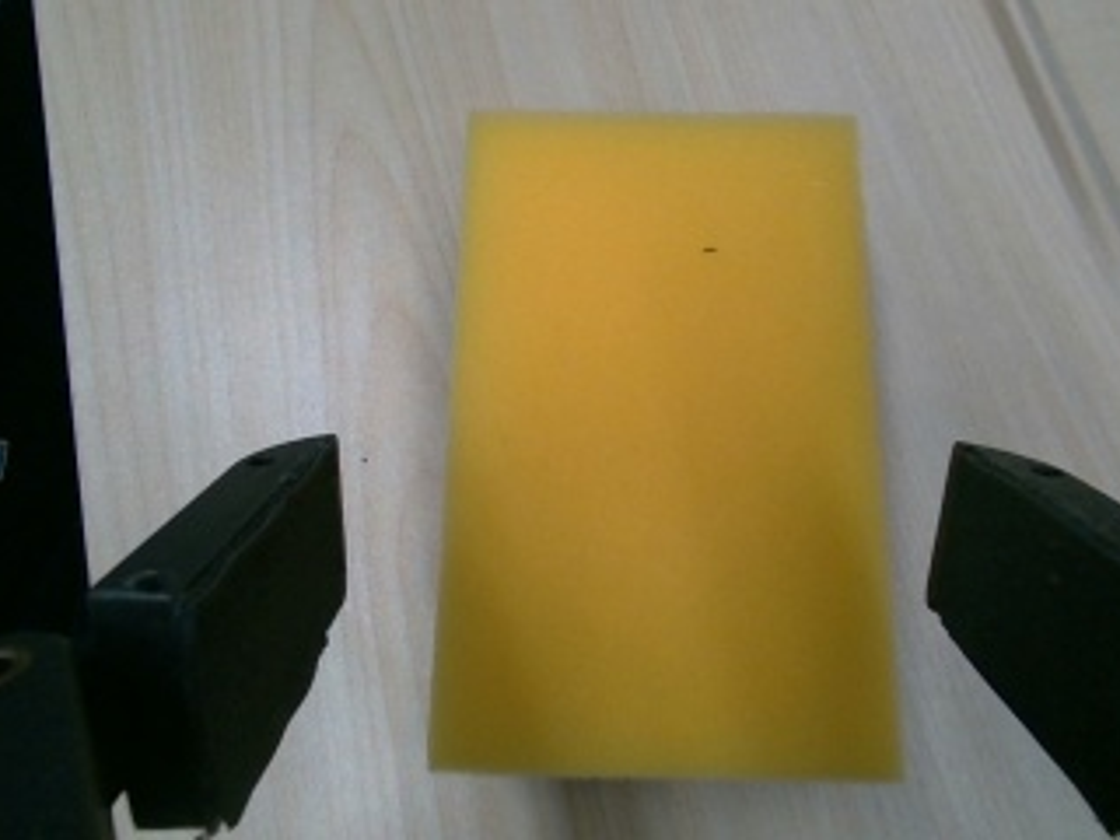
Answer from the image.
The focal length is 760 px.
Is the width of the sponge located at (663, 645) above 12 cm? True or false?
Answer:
false
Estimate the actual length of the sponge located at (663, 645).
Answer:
10.8 cm
